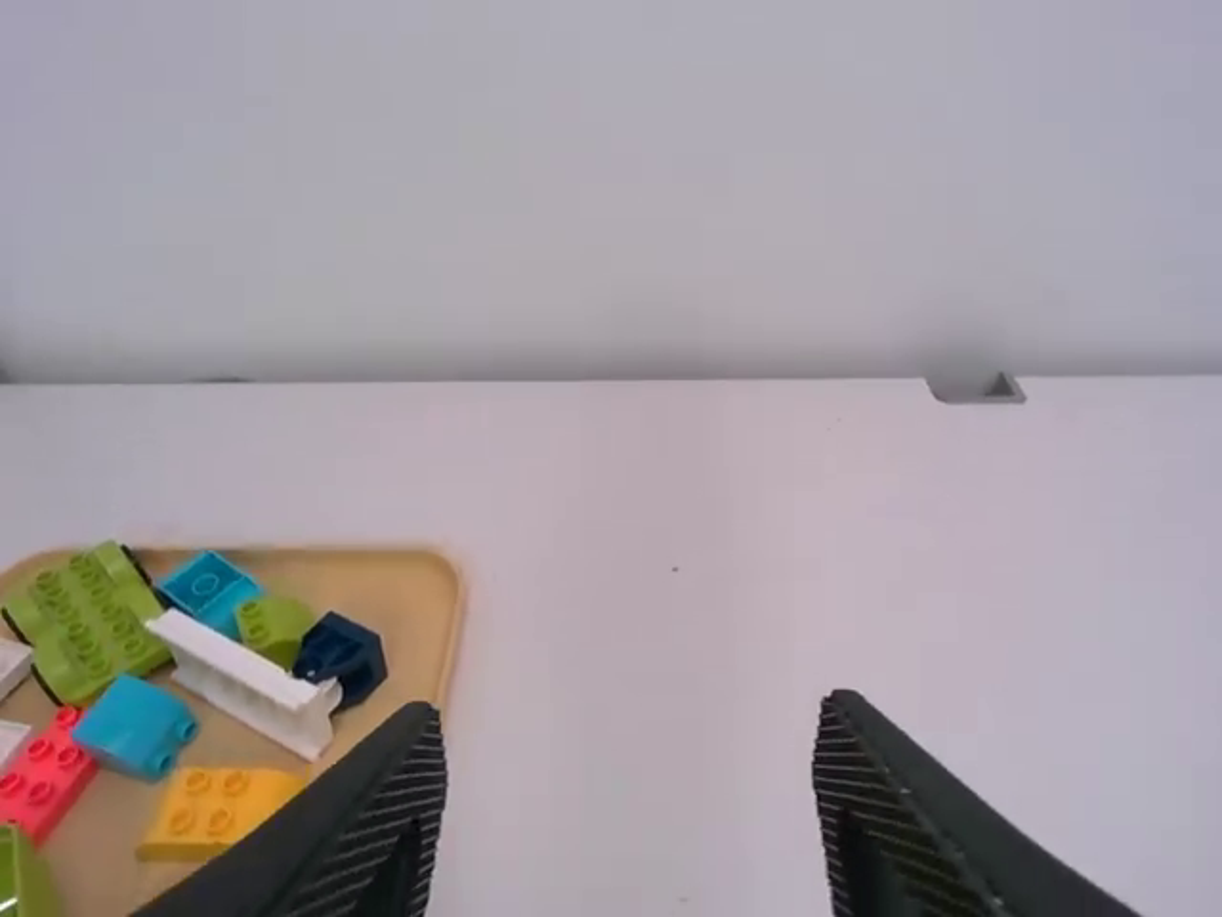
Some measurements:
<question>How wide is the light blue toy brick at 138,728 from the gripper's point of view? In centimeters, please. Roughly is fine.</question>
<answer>Around 4 centimetres</answer>
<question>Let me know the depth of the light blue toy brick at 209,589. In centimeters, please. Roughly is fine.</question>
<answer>Around 39 centimetres</answer>
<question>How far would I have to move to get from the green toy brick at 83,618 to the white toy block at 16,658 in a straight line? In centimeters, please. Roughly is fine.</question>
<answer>Around 3 centimetres</answer>
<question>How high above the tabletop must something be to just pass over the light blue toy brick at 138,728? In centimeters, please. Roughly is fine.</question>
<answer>Around 3 centimetres</answer>
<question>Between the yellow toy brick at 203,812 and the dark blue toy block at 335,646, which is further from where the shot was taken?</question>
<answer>The dark blue toy block</answer>
